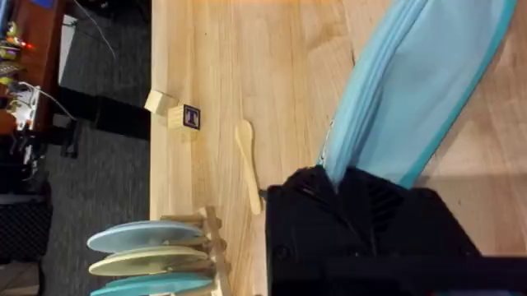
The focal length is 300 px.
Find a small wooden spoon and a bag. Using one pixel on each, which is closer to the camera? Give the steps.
Small wooden spoon: at (244, 127), depth ≈ 35.3 cm
Bag: at (434, 42), depth ≈ 19.7 cm
Comparison: 19.7 < 35.3
Closer: bag
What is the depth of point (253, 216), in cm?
33.0
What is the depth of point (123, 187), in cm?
198.4
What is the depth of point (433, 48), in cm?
19.7
